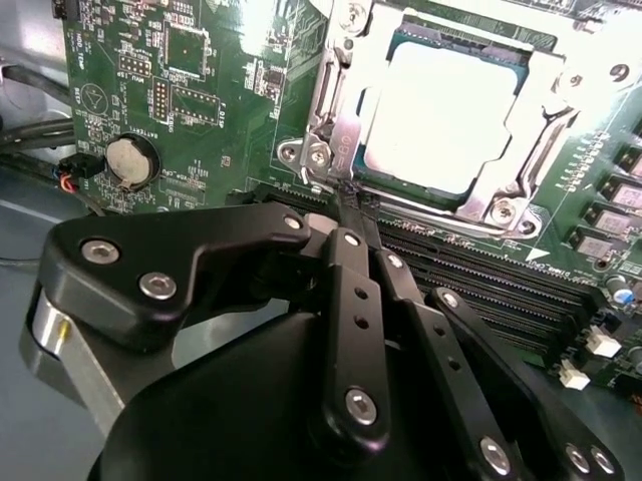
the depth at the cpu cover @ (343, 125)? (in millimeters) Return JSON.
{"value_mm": 137}
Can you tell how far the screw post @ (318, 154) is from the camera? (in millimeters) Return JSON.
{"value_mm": 146}
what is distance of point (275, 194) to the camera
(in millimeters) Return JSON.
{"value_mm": 159}
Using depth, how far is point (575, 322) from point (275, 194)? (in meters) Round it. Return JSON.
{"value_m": 0.13}
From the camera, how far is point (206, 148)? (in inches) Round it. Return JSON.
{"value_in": 6}
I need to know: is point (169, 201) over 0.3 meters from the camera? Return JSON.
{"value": false}
